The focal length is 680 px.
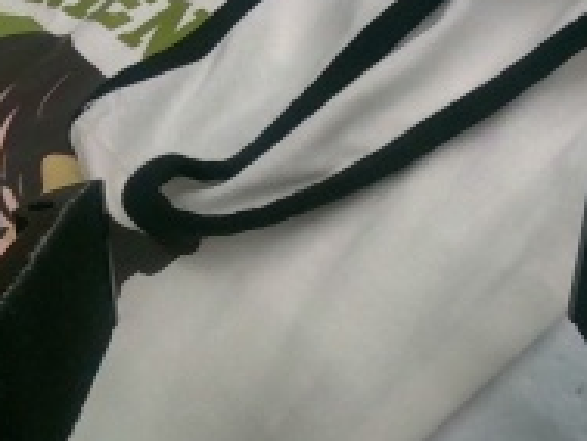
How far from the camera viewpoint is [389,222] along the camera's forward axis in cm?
13.6

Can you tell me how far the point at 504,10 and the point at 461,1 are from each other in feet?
0.036

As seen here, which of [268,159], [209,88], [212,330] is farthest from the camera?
[209,88]

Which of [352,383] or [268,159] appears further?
[268,159]

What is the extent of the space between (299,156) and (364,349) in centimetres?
5.0

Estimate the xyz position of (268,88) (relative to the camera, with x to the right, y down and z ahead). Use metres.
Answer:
(-0.006, -0.033, 0.171)

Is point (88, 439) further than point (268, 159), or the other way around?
point (268, 159)

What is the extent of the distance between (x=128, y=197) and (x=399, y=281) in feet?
0.195

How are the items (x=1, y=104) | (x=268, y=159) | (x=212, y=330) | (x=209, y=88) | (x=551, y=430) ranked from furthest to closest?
(x=1, y=104)
(x=209, y=88)
(x=268, y=159)
(x=212, y=330)
(x=551, y=430)

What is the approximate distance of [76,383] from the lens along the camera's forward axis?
0.272 feet

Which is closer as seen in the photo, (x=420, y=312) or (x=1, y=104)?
(x=420, y=312)

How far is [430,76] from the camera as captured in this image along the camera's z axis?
0.525ft

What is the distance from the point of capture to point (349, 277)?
0.130m

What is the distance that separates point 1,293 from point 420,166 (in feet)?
0.321

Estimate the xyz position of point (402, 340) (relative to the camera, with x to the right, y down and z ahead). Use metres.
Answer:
(0.019, 0.021, 0.120)

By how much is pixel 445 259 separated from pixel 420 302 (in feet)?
0.035

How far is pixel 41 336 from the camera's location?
0.074 m

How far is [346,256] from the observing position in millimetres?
133

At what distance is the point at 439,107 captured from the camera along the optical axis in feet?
0.504

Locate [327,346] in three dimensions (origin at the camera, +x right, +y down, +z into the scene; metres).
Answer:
(0.006, 0.023, 0.122)

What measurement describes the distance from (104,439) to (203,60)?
0.105 meters

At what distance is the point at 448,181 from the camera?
0.141 m

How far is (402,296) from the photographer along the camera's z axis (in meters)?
0.125
